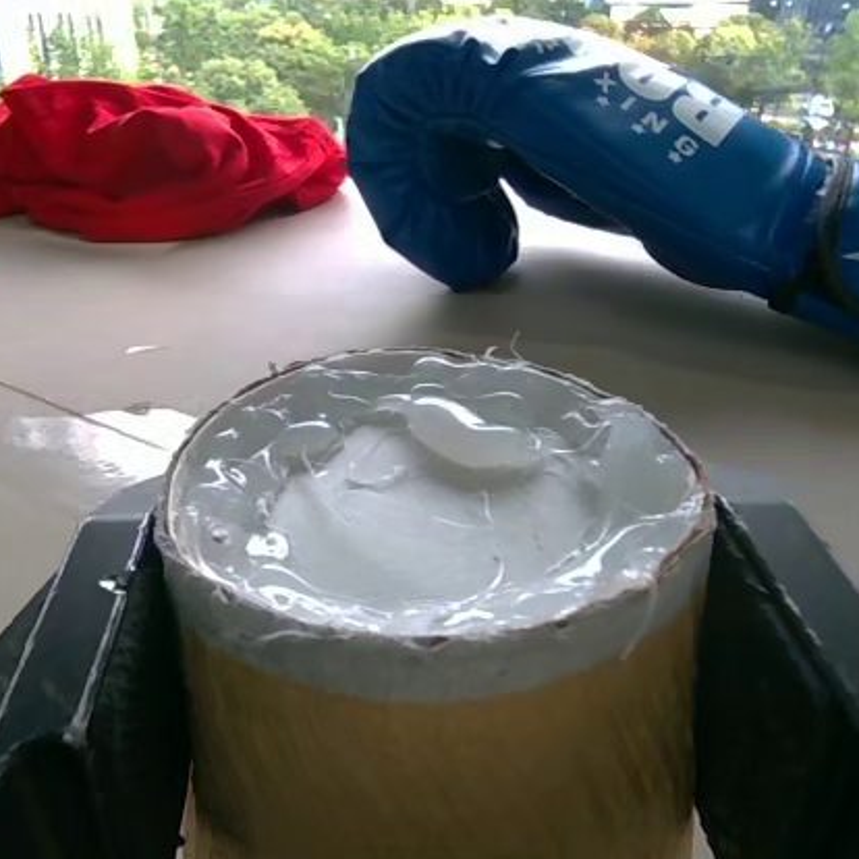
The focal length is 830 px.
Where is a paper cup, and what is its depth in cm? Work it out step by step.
Location: (438, 555)
Edge pixels: (179, 621), (696, 621)
Size in pixels = 696 − 179 = 517 px
Actual size ≈ 4.4 cm
Distance = focal length × actual size ÷ size in pixels = 830 × 4.4 ÷ 517 = 7.1 cm
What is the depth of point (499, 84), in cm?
28.4
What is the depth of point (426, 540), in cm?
7.2
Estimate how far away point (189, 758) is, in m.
0.08
